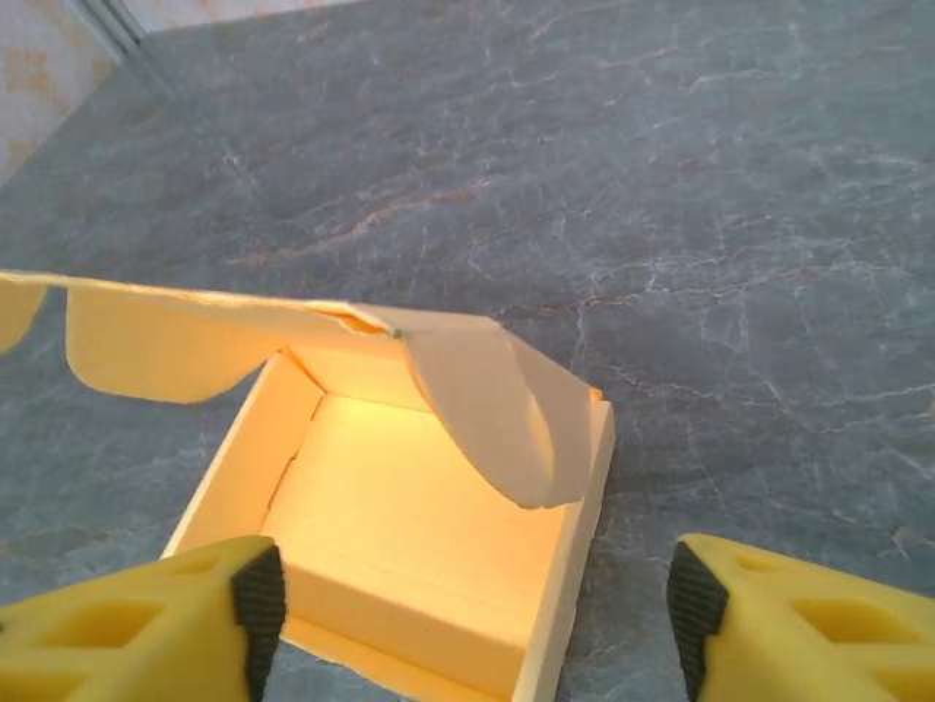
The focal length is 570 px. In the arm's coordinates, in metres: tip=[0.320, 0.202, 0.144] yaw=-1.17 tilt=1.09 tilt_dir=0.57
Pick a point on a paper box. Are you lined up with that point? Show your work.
Paper box: at (420, 461)
Spot straight below the gripper: (592, 656)
Offset right in the picture ≈ -0.066 m
Offset up in the picture ≈ 0.079 m
Picture right, in the arm's axes = (cos(yaw), sin(yaw)) = (cos(-1.17), sin(-1.17)) = (0.390, -0.921)
Picture up, in the arm's axes = (-sin(yaw), cos(yaw)) = (0.921, 0.390)
Move = offset right × picture right + offset up × picture up = -0.066 × (0.390, -0.921) + 0.079 × (0.921, 0.390) = (0.047, 0.092) m
Goal = tip + move = (0.320, 0.202) + (0.047, 0.092) = (0.367, 0.294) m
Length of the move = √(0.047² + 0.092²) = 0.103 m
Lined up (within 0.02 m)? 0.103 ≥ 0.02, so no
